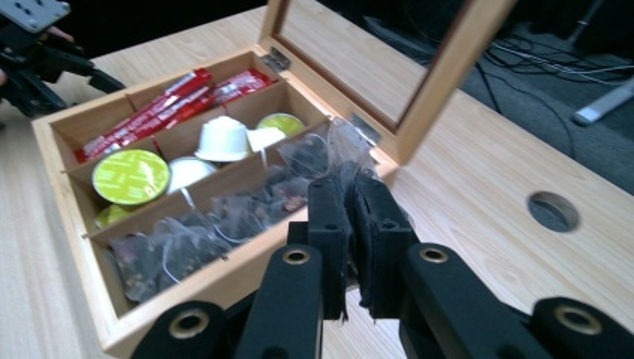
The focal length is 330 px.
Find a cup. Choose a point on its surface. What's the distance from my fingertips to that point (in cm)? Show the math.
Where the fingertips would meet: pixel (342, 198), depth ≈ 11.2 cm
Cup: pixel (223, 145), depth ≈ 28.1 cm
Ahead = object depth - fingertip depth = 28.1 - 11.2 = 16.9 cm
Right of the fingertips ≈ -8.9 cm
Down from the fingertips ≈ -3.5 cm
Distance = √(ahead² + right² + down²) = √(16.9² + (-8.9)² + (-3.5)²) = 19.4 cm
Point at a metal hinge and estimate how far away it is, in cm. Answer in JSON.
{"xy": [275, 60], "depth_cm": 34.8}
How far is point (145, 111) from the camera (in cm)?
31.5
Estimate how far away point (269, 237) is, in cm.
22.0
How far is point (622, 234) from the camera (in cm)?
31.1
